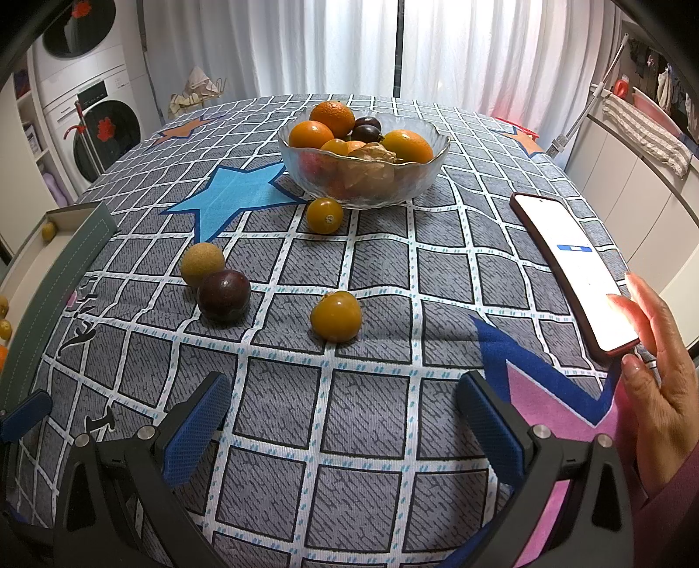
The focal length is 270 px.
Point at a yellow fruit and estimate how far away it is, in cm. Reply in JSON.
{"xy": [336, 316], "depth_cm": 11.3}
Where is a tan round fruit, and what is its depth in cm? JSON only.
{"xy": [205, 259], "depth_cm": 13.1}
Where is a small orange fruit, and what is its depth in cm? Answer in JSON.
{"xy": [309, 133], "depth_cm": 16.5}
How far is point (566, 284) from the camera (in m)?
0.138
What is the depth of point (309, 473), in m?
0.090
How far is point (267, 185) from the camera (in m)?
0.205
